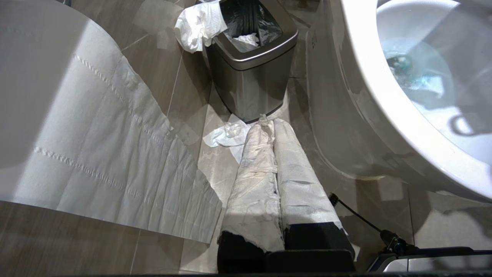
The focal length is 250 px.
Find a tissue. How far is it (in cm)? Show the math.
Pixel: (200, 24)
Endpoints: (175, 35), (223, 20)
Size in the image = √((223 − 175)² + (35 − 20)²) = 50 px
Physical size ≈ 10.5 cm
Distance from the camera = focal length × physical size / size in the image = 250 × 10.5 / 50 = 52.5 cm
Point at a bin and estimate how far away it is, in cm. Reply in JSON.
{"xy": [250, 68], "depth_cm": 55.1}
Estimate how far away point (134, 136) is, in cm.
19.5
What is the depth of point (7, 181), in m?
0.107
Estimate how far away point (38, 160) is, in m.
0.116
